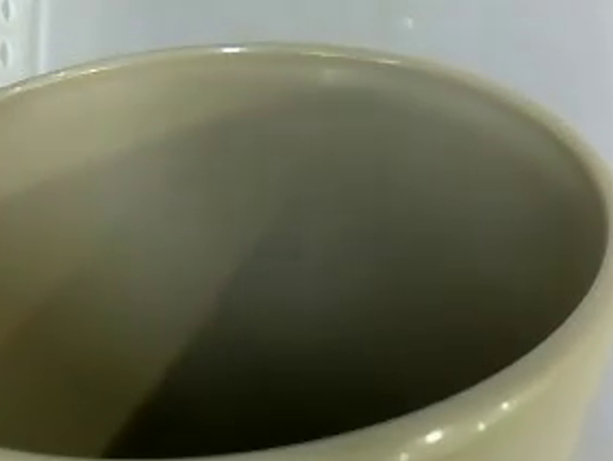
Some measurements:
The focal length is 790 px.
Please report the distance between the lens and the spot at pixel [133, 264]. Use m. about 0.128 metres
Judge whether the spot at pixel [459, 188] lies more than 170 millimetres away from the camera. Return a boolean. false
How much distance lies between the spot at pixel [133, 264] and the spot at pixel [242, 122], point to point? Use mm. about 30 millimetres
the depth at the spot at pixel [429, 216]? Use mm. about 118 millimetres
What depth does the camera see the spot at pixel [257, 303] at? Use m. about 0.134 metres
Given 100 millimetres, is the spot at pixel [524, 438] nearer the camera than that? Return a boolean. true
